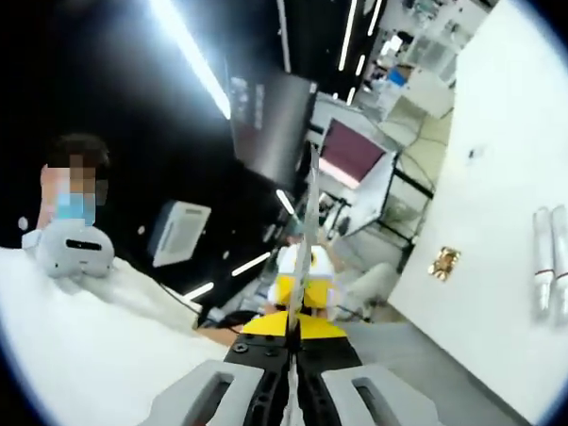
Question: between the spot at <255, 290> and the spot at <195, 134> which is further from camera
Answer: The spot at <255, 290>

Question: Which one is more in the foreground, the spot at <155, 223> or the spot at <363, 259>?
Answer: The spot at <363, 259>

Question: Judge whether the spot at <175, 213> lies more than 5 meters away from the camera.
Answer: No

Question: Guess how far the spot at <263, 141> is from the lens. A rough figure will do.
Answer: 0.8 meters

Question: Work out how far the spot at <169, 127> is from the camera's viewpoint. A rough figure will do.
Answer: 1.8 meters

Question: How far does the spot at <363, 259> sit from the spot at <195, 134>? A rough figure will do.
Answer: 2.4 meters

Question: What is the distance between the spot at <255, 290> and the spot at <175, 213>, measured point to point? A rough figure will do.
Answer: 3.3 meters

